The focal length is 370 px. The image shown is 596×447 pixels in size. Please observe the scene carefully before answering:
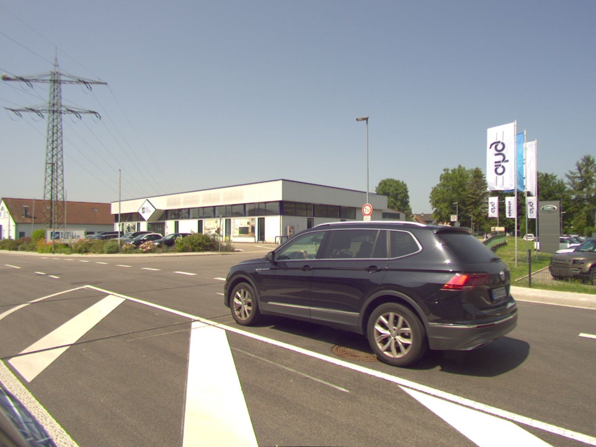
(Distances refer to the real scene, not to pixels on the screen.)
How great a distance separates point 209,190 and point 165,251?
1927 centimetres

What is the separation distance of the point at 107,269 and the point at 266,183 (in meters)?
25.1

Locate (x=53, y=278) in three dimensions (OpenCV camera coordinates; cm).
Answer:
(-775, 169, 1200)

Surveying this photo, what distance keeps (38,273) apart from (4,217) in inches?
2851

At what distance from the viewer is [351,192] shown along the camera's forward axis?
47448 millimetres

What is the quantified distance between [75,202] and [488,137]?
83067 millimetres

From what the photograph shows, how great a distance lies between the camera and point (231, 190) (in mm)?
43829

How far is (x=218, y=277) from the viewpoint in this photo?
12.5 m

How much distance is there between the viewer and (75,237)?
110 feet

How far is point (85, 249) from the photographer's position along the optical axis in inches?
1211

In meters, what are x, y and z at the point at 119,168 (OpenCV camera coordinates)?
(-14.28, -4.26, 30.03)

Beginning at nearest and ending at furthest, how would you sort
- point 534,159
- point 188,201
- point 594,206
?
point 534,159 → point 188,201 → point 594,206

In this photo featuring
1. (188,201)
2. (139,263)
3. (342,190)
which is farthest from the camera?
(188,201)

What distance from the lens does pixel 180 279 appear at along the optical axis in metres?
11.8

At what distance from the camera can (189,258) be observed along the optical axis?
2317 cm

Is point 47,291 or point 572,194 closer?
point 47,291

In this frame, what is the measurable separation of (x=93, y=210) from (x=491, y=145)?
261 ft

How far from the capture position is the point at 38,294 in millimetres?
8803

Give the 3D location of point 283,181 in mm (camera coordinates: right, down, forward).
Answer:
(-1510, -4160, 38335)

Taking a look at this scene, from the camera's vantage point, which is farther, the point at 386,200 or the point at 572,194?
the point at 572,194

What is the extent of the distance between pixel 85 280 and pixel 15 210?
237ft

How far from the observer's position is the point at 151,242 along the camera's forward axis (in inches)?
1138

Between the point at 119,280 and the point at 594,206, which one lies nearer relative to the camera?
the point at 119,280
